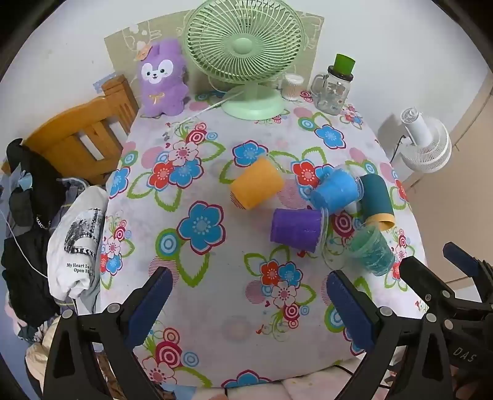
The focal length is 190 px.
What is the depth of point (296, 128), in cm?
43.0
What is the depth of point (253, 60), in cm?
25.5
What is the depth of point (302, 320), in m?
0.26
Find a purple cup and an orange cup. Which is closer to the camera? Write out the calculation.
Purple cup: pixel (296, 229), depth ≈ 26.4 cm
Orange cup: pixel (256, 183), depth ≈ 29.3 cm
Depths: 26.4 < 29.3
Closer: purple cup
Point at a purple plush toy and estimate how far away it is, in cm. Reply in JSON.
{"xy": [163, 80], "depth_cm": 35.0}
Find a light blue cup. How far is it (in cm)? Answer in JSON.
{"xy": [336, 192], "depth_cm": 29.3}
